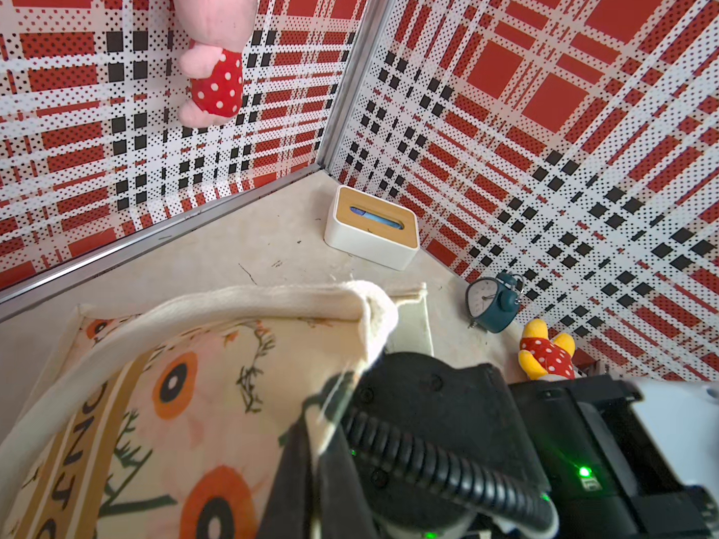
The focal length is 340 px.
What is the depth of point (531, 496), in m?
0.10
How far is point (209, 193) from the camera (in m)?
0.69
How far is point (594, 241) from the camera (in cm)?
63.8
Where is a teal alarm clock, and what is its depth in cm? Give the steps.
Pixel: (492, 293)
Edge pixels: (489, 331), (495, 277)
Span in the image = √((495 - 489)² + (331 - 277)²) = 54 px
Physical span ≈ 9.5 cm
Distance = focal length · physical span / span in the image = 340 · 9.5 / 54 = 59.8 cm
